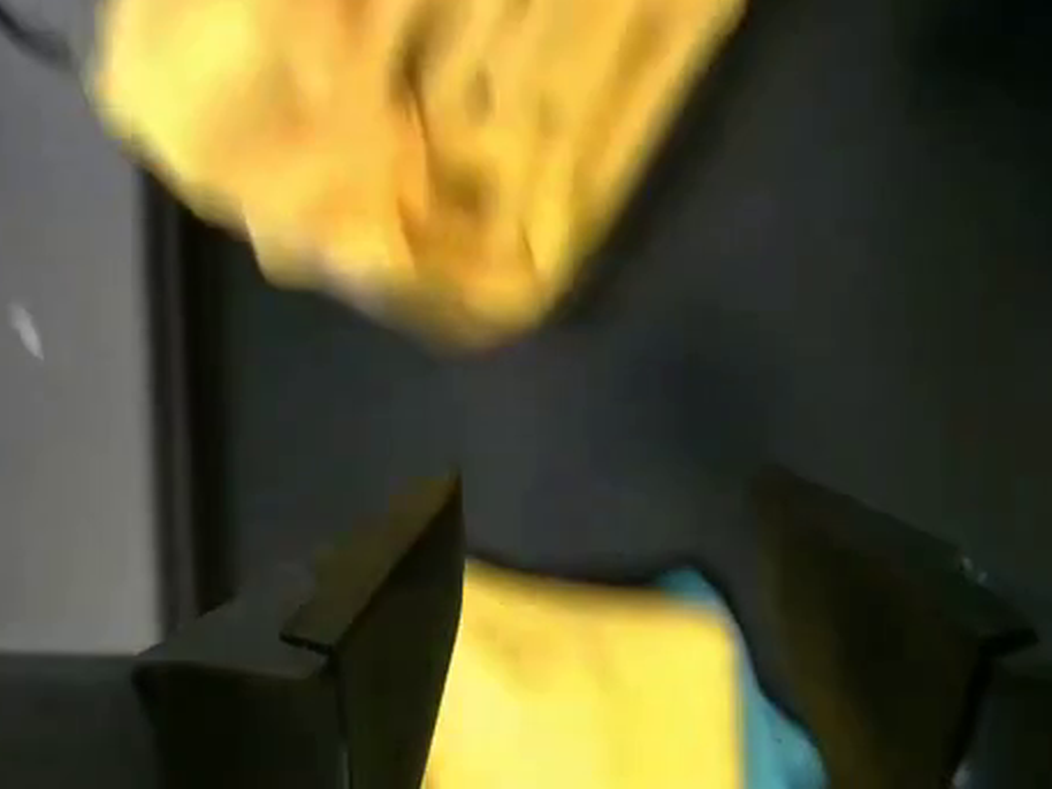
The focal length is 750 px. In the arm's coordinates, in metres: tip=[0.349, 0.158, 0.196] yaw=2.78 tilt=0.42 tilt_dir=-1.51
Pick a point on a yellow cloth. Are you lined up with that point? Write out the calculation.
Yellow cloth: at (394, 111)
Going straight down, the gripper lands at: (657, 442)
Error right in the picture ≈ -0.072 m
Error up in the picture ≈ 0.103 m
Picture right, in the arm's axes = (cos(yaw), sin(yaw)) = (cos(2.78), sin(2.78)) = (-0.935, 0.354)
Picture up, in the arm's axes = (-sin(yaw), cos(yaw)) = (-0.354, -0.935)
Move = error right × picture right + error up × picture up = -0.072 × (-0.935, 0.354) + 0.103 × (-0.354, -0.935) = (0.031, -0.122) m
Target = tip + move = (0.349, 0.158) + (0.031, -0.122) = (0.380, 0.036) m
Distance to move = √(0.031² + (-0.122)²) = 0.126 m
Lined up (within 0.02 m)? 0.126 ≥ 0.02, so no
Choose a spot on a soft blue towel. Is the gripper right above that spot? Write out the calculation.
Soft blue towel: at (770, 744)
Going straight down, the gripper lands at: (657, 442)
Error right in the picture ≈ 0.042 m
Error up in the picture ≈ -0.114 m
Picture right, in the arm's axes = (cos(yaw), sin(yaw)) = (cos(2.78), sin(2.78)) = (-0.935, 0.354)
Picture up, in the arm's axes = (-sin(yaw), cos(yaw)) = (-0.354, -0.935)
Move = error right × picture right + error up × picture up = 0.042 × (-0.935, 0.354) + (-0.114) × (-0.354, -0.935) = (0.001, 0.121) m
Target = tip + move = (0.349, 0.158) + (0.001, 0.121) = (0.350, 0.279) m
Distance to move = √(0.001² + 0.121²) = 0.121 m
Lined up (within 0.02 m)? 0.121 ≥ 0.02, so no
